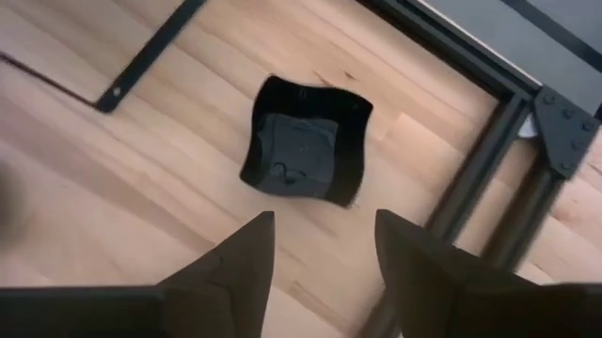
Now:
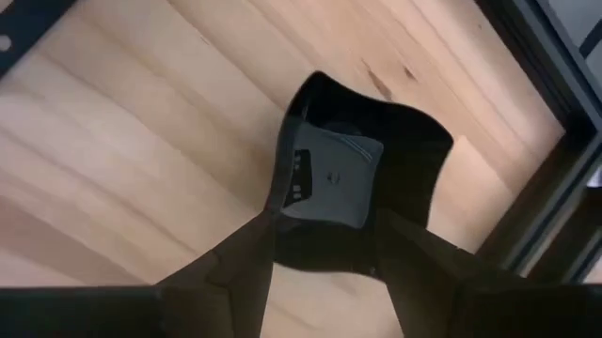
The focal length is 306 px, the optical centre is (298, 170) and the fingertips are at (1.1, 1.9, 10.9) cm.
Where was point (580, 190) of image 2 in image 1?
[516, 139]
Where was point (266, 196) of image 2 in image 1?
[246, 155]
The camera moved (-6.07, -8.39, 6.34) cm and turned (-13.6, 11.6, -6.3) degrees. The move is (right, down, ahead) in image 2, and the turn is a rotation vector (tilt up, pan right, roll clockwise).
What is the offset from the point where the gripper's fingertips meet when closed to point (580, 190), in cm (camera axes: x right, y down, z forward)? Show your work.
Match in image 1: (516, 139)
Lens distortion: small
Corrected for the turn = (516, 139) rotated by (13.6, -11.6, 6.3) degrees = (446, 90)
Disparity in x = 446 − 580 = -134 px
Pixels from centre = 446 − 298 = 148 px
Depth = (focal length × move right − pixels from centre × move ahead) ÷ disparity = (306 × (-6.07) − 148 × 6.34) ÷ (-134) = (-1857.42 − 938.32) ÷ (-134) = -2795.74 ÷ (-134) = 20.9 cm
Right of the camera ≈ 19.6 cm
Down from the camera ≈ 1.3 cm
Offset = (right, down, depth) − fingertips = (19.6, 1.3, 20.9) − (1.1, 1.9, 10.9) = (18.5, -0.6, 10.0) cm
Between the fingers? no
